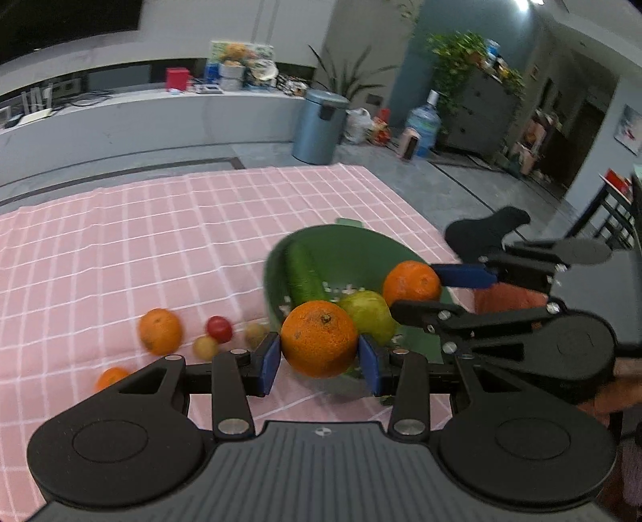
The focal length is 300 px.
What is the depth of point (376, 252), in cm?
35.2
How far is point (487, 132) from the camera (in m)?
2.65
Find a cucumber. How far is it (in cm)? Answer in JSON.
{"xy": [303, 272], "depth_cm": 28.6}
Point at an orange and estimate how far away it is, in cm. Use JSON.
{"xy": [319, 339], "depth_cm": 13.3}
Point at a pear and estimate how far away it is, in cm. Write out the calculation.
Pixel: (371, 316)
Edges: (354, 293), (389, 341)
Size in pixels = sqrt((389 - 354)^2 + (341 - 293)^2) = 59 px
Physical size: about 6.0 cm
Depth = focal length * physical size / size in pixels = 300 * 6.0 / 59 = 30.5 cm
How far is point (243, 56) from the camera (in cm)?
141.2
